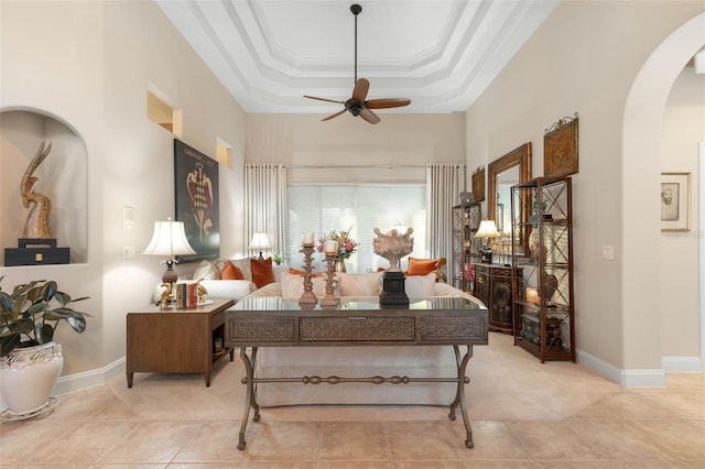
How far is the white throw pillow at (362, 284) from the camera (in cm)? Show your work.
Opposite edges: (339, 285), (381, 284)
True size ~ 34.6 cm
Apparent size = sqrt((381 - 339)**2 + (285 - 284)**2) = 42 px
Focal length ~ 350 px
Depth = focal length * true size / apparent size = 350 * 34.6 / 42 = 288.3 cm
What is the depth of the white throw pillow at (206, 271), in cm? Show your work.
Opposite edges: (193, 273), (220, 273)
True size ~ 30.4 cm
Apparent size = 220 - 193 = 27 px
Depth = focal length * true size / apparent size = 350 * 30.4 / 27 = 394.1 cm
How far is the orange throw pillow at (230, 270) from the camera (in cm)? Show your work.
Opposite edges: (220, 275), (243, 275)
True size ~ 28.2 cm
Apparent size = 243 - 220 = 23 px
Depth = focal length * true size / apparent size = 350 * 28.2 / 23 = 429.1 cm
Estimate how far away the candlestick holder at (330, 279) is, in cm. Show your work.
Opposite edges: (329, 253), (329, 306)
True size ~ 34.6 cm
Apparent size = 306 - 253 = 53 px
Depth = focal length * true size / apparent size = 350 * 34.6 / 53 = 228.5 cm
